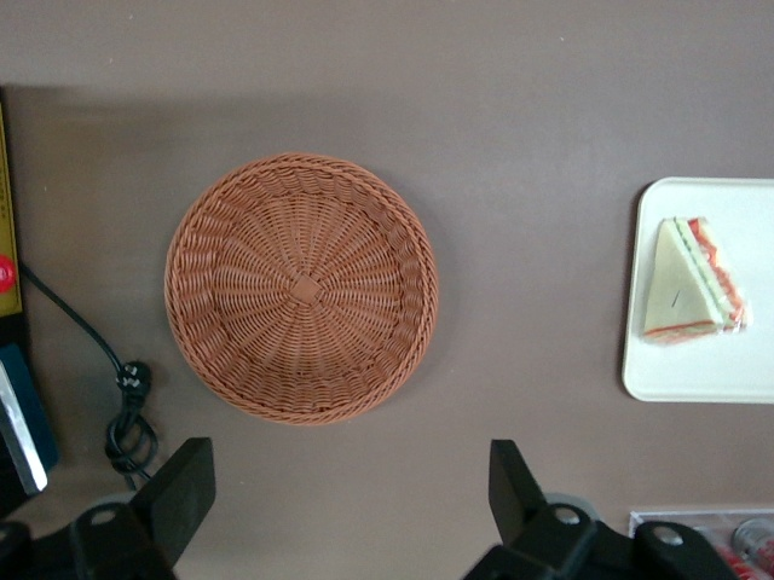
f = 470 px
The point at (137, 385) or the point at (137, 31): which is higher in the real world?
The point at (137, 385) is higher.
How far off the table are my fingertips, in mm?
The tips are 398mm up.
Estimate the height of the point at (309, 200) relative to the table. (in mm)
Its height is 16mm.
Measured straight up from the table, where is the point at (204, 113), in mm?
Its height is 0mm.
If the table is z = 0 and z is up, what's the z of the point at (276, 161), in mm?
Its height is 57mm.
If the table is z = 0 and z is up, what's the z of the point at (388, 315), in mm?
Its height is 17mm.
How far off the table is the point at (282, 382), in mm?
It's 19mm up.
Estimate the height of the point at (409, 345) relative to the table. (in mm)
Its height is 48mm.
